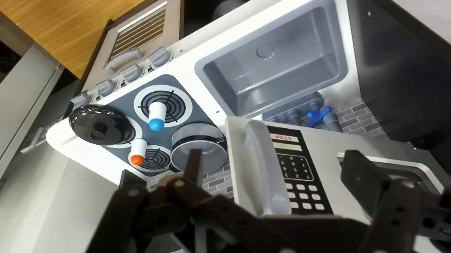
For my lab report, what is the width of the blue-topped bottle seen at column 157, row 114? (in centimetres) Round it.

3 centimetres

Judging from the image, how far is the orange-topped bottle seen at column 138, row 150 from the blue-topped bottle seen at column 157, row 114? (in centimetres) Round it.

13 centimetres

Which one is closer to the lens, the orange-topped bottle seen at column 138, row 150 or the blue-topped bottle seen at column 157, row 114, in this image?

The blue-topped bottle

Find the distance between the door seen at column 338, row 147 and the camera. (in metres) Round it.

0.30 metres

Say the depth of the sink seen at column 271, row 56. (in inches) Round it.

21 inches

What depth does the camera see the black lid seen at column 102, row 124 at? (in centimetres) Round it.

54 centimetres

